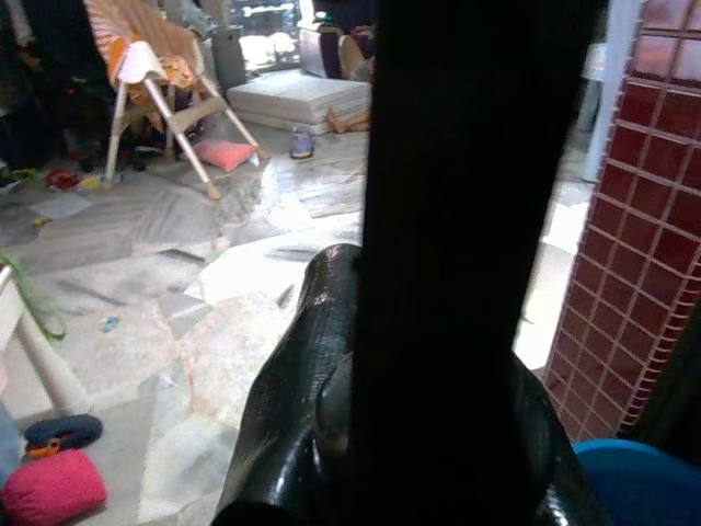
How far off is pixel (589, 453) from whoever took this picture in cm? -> approximately 62.9 cm
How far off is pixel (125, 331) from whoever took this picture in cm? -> approximately 121.6 cm
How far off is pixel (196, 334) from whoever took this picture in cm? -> approximately 118.8 cm
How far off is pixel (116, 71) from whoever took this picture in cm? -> approximately 173.0 cm
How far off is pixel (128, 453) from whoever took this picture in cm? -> approximately 92.3 cm
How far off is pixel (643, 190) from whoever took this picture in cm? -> approximately 53.7 cm
